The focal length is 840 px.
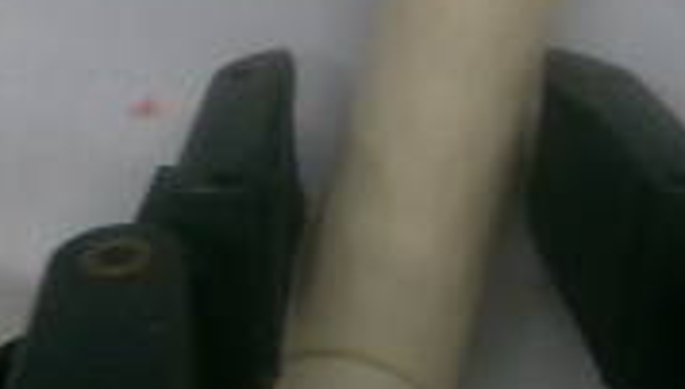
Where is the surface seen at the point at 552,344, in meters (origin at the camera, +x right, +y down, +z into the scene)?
(0.027, 0.019, 0.109)

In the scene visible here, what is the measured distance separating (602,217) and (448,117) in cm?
2.0

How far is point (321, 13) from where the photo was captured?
0.118m

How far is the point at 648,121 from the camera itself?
8.2cm

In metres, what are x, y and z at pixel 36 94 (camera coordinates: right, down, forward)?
(-0.042, -0.014, 0.115)

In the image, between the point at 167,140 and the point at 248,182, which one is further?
the point at 167,140

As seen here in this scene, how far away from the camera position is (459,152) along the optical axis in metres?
0.092

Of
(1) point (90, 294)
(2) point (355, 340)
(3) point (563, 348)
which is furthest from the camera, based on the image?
(3) point (563, 348)

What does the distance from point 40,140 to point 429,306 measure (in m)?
0.059

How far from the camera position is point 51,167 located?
0.374 feet

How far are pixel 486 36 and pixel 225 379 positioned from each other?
47mm

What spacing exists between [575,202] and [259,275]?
0.034 m

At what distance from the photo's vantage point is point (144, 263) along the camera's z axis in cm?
7.0

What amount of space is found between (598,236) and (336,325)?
0.091 ft

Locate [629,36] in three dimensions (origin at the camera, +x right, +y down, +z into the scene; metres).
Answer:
(0.041, -0.023, 0.119)

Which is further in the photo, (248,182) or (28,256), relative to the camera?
(28,256)

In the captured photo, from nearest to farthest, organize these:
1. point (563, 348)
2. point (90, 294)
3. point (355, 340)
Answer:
point (90, 294)
point (355, 340)
point (563, 348)

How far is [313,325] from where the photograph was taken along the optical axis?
0.089m

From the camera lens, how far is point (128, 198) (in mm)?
113

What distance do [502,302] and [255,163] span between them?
3.8cm

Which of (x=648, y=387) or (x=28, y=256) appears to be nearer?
(x=648, y=387)

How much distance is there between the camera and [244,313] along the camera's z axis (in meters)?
0.075

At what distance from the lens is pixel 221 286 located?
0.074 metres
